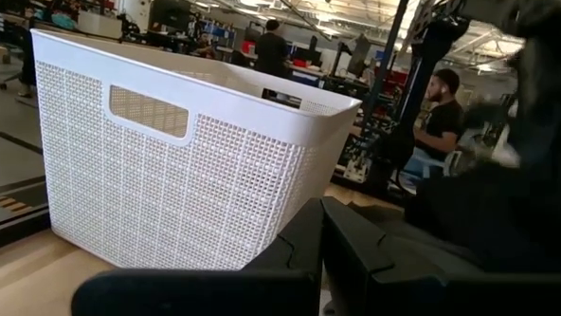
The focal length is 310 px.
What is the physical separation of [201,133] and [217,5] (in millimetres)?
5542

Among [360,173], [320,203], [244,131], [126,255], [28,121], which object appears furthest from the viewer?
[28,121]

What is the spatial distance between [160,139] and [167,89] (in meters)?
0.044

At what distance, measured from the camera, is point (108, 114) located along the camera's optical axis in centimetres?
27.6

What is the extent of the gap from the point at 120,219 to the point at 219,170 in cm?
13.2

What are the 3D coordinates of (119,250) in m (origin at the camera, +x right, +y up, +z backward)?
(-0.168, -0.097, -0.323)

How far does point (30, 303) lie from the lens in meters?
0.269

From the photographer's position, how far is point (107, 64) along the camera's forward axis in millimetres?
261

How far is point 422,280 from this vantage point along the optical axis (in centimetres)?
4.1

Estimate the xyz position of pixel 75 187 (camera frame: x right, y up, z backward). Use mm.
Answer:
(-210, -30, -318)

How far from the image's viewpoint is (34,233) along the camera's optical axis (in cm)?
35.0

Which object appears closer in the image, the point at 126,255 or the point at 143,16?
the point at 126,255

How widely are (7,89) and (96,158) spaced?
4683 mm

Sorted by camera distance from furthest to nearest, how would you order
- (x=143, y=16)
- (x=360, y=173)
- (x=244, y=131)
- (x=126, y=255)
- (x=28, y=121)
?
(x=143, y=16) > (x=28, y=121) > (x=360, y=173) > (x=126, y=255) > (x=244, y=131)

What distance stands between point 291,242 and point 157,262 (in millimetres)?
282

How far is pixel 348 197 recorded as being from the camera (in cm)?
70.2

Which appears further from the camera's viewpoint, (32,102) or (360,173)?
(32,102)

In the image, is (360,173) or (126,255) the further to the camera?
(360,173)

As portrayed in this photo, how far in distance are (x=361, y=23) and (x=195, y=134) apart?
532.5 centimetres

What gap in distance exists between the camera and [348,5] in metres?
4.884

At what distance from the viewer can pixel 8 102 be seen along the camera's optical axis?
330.2 cm

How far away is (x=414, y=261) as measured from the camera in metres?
0.061

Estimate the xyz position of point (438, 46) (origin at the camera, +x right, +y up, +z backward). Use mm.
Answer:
(341, 241, -648)
